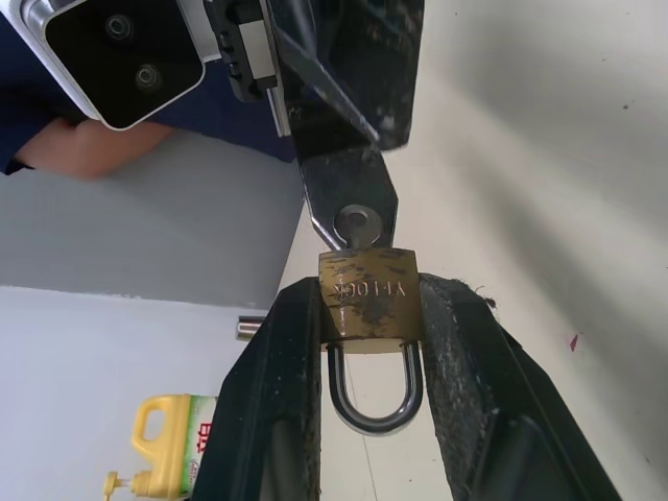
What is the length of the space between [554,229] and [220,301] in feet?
2.398

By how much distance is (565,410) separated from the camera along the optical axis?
0.061 m

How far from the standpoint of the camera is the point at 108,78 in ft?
0.410

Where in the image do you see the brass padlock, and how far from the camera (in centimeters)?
(367,293), 9.1 centimeters

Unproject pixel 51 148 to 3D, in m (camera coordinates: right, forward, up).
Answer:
(-0.400, 0.576, 0.147)

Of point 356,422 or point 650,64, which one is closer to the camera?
point 356,422

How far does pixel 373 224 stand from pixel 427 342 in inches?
1.64

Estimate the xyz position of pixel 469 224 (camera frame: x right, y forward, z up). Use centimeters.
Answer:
(8.0, 24.4, 1.6)

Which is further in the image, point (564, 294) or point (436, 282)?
point (564, 294)

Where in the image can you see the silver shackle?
(375,401)

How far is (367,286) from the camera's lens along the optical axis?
92mm

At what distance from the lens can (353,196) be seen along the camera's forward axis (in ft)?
0.400

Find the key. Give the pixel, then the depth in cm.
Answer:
[357, 221], 11.9 cm

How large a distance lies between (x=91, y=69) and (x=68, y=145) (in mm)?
558

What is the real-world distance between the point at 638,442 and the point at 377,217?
0.117 metres

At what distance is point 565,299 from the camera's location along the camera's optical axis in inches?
6.79

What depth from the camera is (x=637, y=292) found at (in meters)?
0.143

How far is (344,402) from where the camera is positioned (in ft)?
0.310

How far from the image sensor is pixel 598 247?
0.522 feet

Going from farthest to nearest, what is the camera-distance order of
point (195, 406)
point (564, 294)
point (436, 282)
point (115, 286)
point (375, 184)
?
point (115, 286)
point (195, 406)
point (564, 294)
point (375, 184)
point (436, 282)
